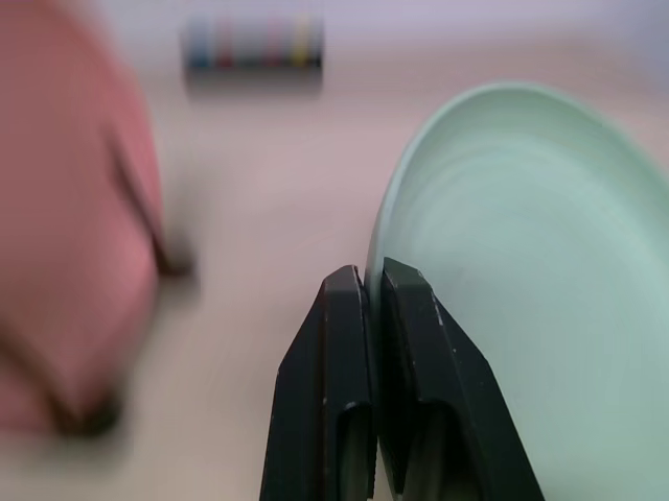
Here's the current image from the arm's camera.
<question>Tell me the distance between the camera and point x=481, y=263.</question>
<answer>approximately 13.2cm</answer>
<question>depth of point x=484, y=221</question>
<answer>approximately 13.9cm</answer>
<question>Which one is more distant from the lens: point x=512, y=164 or point x=409, y=355?</question>
<answer>point x=512, y=164</answer>
<question>does point x=212, y=289 sit further than 10cm away from the lens</question>
<answer>yes</answer>
<question>distance camera point x=491, y=160</question>
<answer>approximately 14.9cm</answer>
